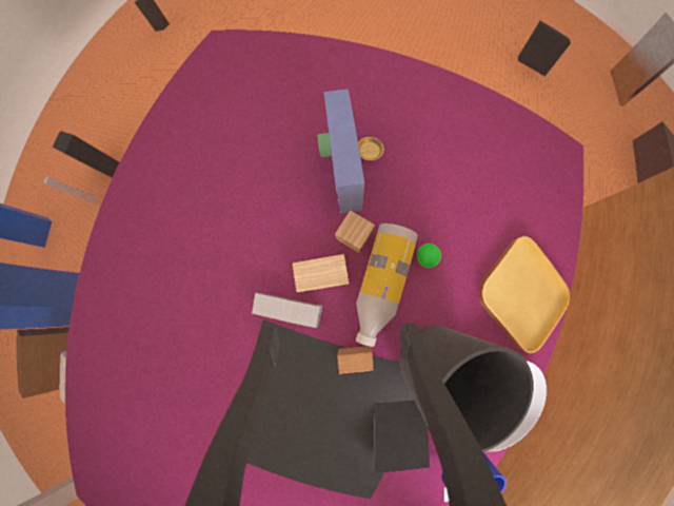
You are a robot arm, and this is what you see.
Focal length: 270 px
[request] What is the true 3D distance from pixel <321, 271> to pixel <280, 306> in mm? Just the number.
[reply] 87
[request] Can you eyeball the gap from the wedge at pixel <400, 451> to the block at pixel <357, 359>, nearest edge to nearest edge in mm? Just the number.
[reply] 77
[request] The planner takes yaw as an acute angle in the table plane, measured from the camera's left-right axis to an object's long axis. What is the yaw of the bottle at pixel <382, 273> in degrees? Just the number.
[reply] 73
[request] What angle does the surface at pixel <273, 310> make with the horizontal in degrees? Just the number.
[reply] 0
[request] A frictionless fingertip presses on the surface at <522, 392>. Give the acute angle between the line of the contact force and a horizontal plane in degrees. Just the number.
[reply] 1
